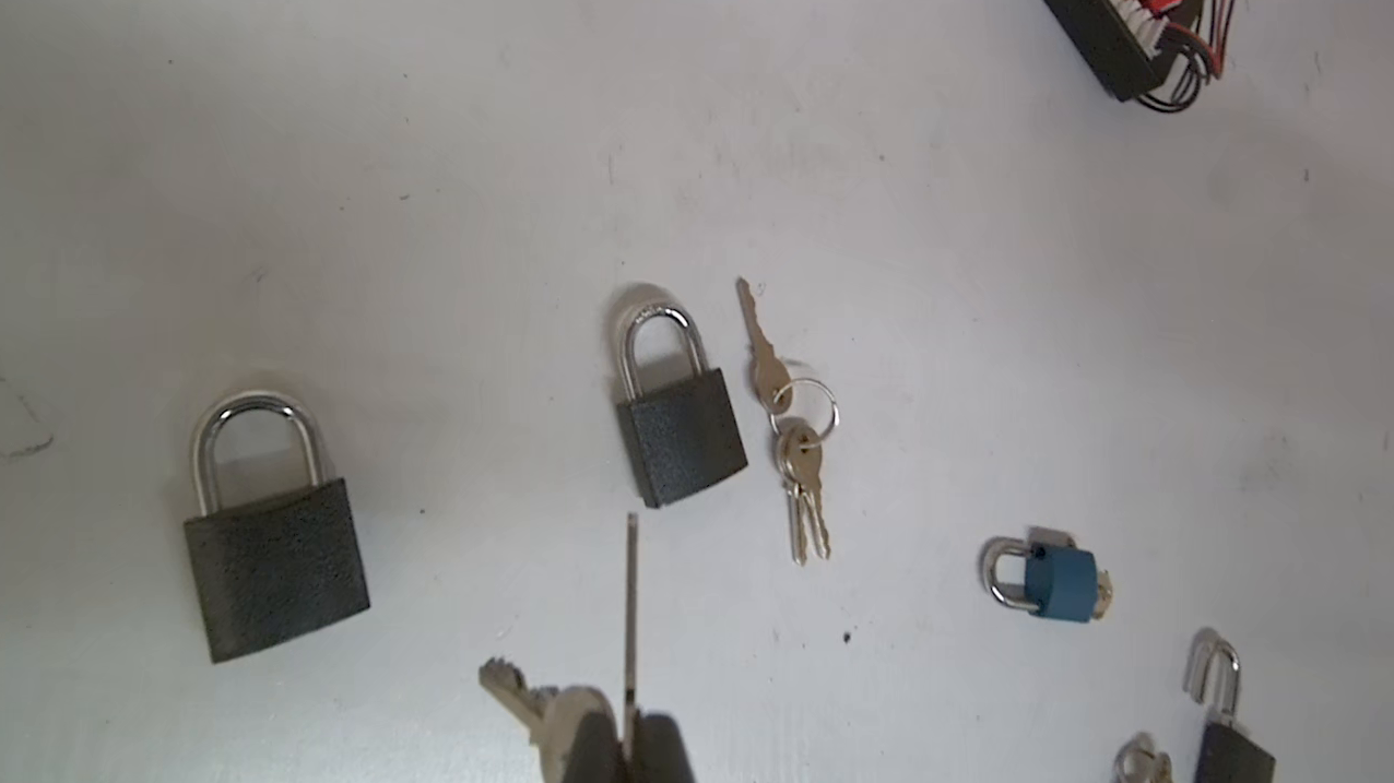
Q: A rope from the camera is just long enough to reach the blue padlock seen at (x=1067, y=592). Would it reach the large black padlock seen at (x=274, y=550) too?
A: yes
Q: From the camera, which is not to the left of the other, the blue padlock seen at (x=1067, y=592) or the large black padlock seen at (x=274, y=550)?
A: the blue padlock
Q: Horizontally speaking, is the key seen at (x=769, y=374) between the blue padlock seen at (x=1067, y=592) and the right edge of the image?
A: no
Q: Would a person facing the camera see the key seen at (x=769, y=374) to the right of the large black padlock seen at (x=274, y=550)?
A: no
